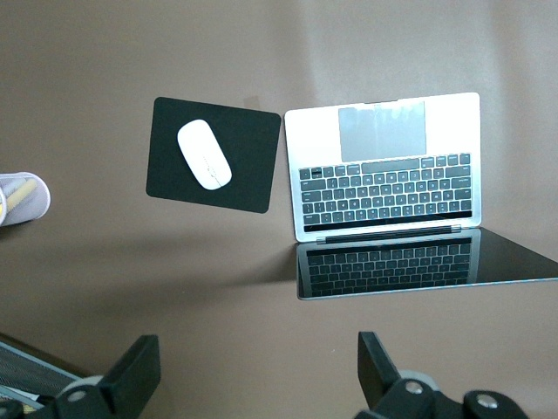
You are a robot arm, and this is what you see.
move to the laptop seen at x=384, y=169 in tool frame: right 174 millimetres, up 98 millimetres, forward 383 millimetres
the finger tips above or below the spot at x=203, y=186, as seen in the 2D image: below
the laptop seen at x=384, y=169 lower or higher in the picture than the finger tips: higher
